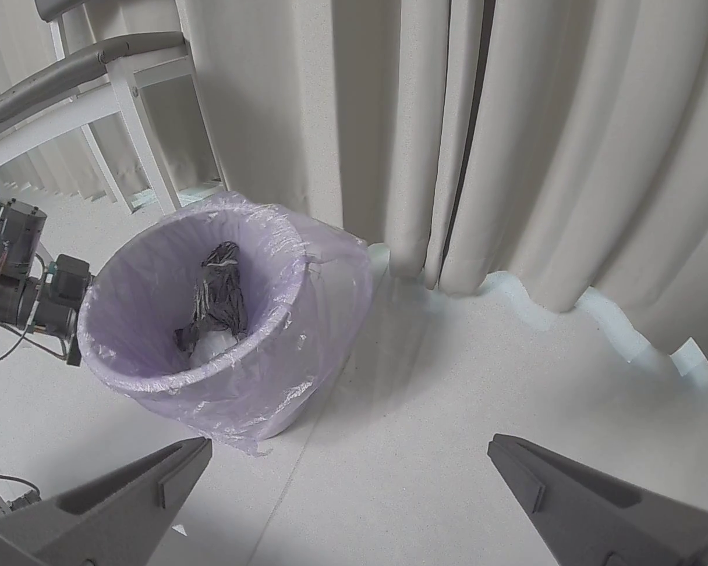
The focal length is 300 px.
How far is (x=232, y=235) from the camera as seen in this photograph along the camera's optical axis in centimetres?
34.1

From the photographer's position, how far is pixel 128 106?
1.015 ft

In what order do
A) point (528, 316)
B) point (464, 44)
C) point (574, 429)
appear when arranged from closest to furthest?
point (464, 44) < point (574, 429) < point (528, 316)

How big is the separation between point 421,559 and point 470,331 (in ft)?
1.161

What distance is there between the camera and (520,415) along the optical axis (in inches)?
15.58

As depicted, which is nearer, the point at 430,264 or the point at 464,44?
the point at 464,44

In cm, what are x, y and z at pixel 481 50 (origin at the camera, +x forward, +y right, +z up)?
(26.1, 13.6, 24.8)

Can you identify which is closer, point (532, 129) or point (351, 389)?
point (532, 129)

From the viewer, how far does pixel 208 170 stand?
792mm

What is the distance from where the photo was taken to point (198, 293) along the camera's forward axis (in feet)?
1.123

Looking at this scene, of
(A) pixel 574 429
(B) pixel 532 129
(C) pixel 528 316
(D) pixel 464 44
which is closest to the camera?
(D) pixel 464 44

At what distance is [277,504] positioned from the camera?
1.048 ft

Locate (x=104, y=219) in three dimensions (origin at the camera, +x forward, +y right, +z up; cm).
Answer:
(79.1, -80.7, 21.5)

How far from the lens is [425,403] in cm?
41.6

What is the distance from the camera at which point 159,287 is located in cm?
31.8

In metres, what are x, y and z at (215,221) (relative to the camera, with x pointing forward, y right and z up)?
(0.327, -0.160, 0.071)

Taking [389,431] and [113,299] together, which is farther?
[389,431]

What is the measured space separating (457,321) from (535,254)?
0.181m

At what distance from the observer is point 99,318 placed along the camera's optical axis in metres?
0.242

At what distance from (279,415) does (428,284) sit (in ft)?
1.135

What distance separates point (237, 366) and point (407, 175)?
33.2 cm

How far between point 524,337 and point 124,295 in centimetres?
60.0

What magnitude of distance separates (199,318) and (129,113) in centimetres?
29.9
